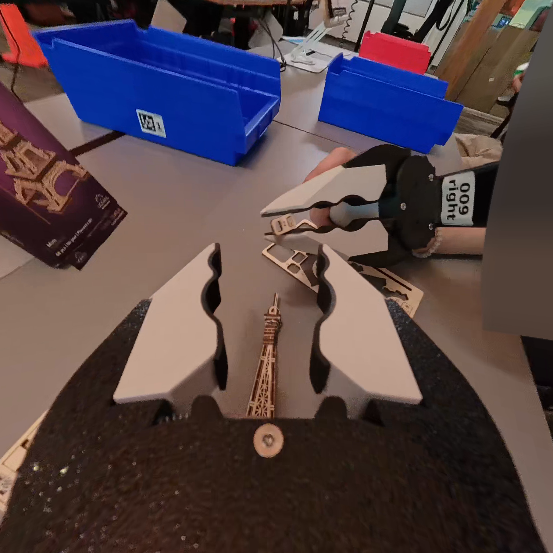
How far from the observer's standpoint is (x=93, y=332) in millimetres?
191

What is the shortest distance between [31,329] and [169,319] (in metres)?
0.18

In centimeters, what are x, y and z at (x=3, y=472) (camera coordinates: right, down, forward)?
(-15.4, 11.0, 13.7)

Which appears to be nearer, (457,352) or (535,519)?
(535,519)

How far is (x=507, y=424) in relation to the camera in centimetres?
20.9

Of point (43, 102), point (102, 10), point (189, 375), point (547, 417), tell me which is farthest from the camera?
point (102, 10)

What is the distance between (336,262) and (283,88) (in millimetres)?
763

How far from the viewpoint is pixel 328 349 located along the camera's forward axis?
0.07 metres

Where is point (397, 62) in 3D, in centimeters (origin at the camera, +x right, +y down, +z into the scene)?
(51.9, -92.0, 105.2)

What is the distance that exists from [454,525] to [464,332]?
27.3 cm

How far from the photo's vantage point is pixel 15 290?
200 mm

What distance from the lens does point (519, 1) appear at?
2839 millimetres

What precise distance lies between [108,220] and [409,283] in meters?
0.34

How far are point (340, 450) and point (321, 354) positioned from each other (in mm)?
26

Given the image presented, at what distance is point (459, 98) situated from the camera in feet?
11.41

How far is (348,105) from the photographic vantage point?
1.729ft

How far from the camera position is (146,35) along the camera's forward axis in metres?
0.43

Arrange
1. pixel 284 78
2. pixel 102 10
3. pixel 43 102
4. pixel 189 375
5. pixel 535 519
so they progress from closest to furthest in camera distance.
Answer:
1. pixel 189 375
2. pixel 535 519
3. pixel 43 102
4. pixel 284 78
5. pixel 102 10

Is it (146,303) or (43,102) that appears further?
(43,102)

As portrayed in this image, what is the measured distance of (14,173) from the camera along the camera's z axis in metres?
0.19

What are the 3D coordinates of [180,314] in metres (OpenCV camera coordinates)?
(-0.034, 0.013, 0.085)

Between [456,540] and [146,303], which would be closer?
[456,540]

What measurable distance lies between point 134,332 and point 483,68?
494.4 cm
